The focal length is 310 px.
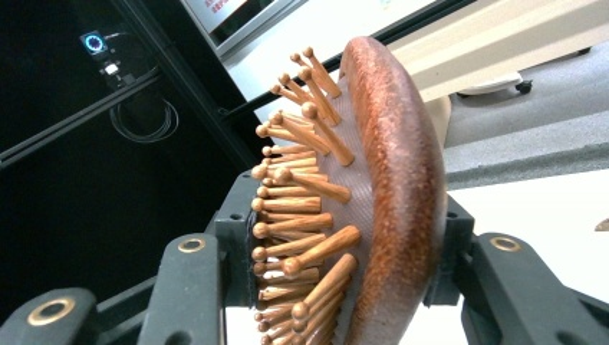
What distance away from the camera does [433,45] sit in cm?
115.2

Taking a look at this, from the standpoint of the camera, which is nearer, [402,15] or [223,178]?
[402,15]

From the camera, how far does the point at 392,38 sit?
0.896m

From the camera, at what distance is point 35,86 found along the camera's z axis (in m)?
1.067

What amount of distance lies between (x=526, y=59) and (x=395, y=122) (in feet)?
4.304

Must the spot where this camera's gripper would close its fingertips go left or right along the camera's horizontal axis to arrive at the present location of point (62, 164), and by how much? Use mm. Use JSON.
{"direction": "left", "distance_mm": 869}

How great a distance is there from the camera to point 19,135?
1018mm

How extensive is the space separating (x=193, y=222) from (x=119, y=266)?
33.7cm

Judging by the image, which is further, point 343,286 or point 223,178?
point 223,178

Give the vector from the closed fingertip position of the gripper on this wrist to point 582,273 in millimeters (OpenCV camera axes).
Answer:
(188, 65, 107)

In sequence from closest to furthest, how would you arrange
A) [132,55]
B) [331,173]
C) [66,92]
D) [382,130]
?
[382,130] → [331,173] → [66,92] → [132,55]

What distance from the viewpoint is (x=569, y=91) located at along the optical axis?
52.80 inches

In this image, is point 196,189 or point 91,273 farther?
point 196,189

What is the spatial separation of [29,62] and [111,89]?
24.7 cm

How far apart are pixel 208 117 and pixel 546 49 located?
1292mm

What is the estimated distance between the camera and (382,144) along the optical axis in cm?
6.4

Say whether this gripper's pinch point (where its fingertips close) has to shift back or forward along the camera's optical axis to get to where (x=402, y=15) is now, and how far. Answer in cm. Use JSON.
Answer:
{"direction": "forward", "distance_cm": 96.7}

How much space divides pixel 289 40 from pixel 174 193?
2.736 feet

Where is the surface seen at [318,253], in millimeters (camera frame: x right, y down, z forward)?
(3, 19, 75)

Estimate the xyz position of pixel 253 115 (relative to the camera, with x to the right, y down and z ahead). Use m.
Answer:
(-0.220, -0.247, 1.367)

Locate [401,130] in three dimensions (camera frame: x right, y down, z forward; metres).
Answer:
(0.020, -0.009, 0.064)

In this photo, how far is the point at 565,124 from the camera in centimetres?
120.8

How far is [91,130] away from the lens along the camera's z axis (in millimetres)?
1189

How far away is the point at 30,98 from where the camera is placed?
105.5 centimetres

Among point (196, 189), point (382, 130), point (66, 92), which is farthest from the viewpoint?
point (196, 189)

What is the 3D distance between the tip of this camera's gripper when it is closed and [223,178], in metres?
1.480
